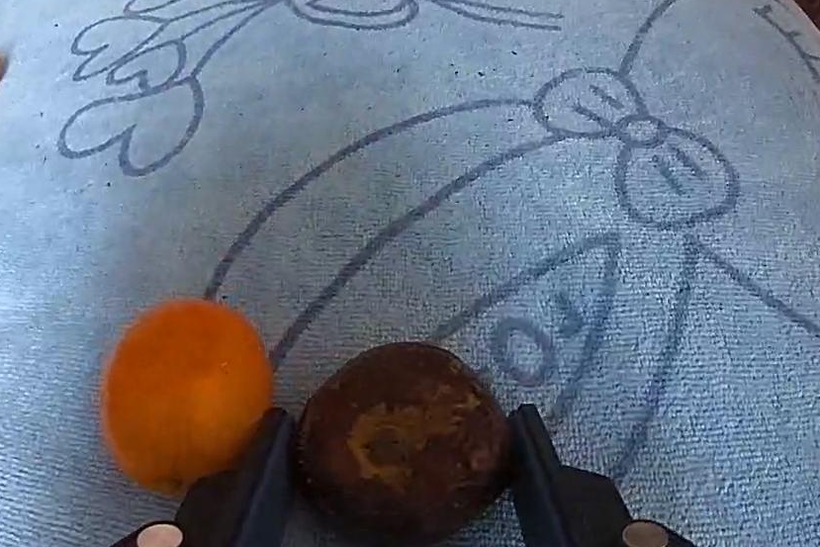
Q: Sliding the orange citrus fruit at pixel [185, 384] straight sideways in the image until it meets the dark brown fruit at pixel [399, 437], which direction would it travel: left or right?
A: right
Q: If the photo were flipped horizontally, which side would the orange citrus fruit at pixel [185, 384] be on, right or left?
A: right
